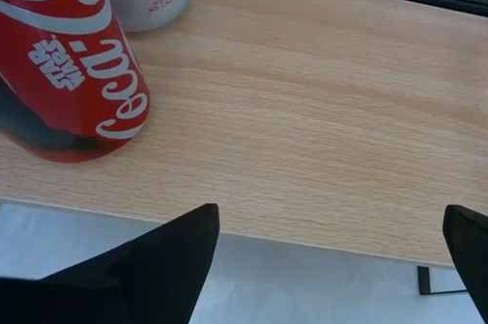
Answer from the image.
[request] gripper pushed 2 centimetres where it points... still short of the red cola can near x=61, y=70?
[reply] No.
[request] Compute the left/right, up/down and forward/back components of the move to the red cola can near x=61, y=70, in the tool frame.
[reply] Left by 8.5 centimetres, up by 5.0 centimetres and forward by 0.8 centimetres.
